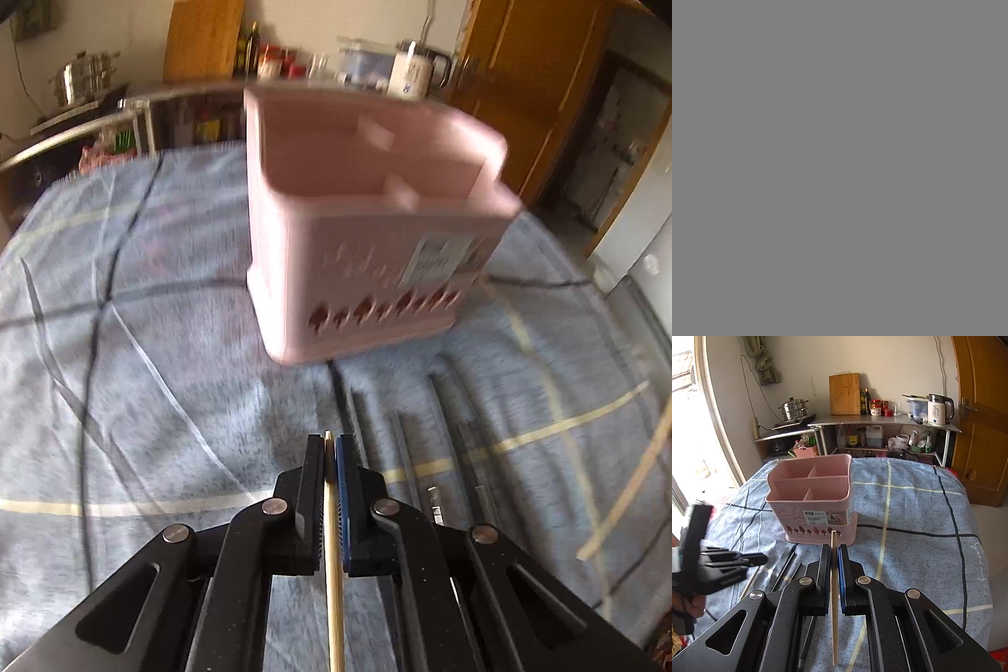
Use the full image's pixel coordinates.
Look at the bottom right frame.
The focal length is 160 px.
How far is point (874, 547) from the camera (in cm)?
27.8
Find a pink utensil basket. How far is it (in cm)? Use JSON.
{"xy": [811, 501], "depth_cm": 23.7}
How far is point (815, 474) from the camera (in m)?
0.300
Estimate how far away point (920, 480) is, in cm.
40.9
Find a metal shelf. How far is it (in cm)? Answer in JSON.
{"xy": [885, 423], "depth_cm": 97.1}
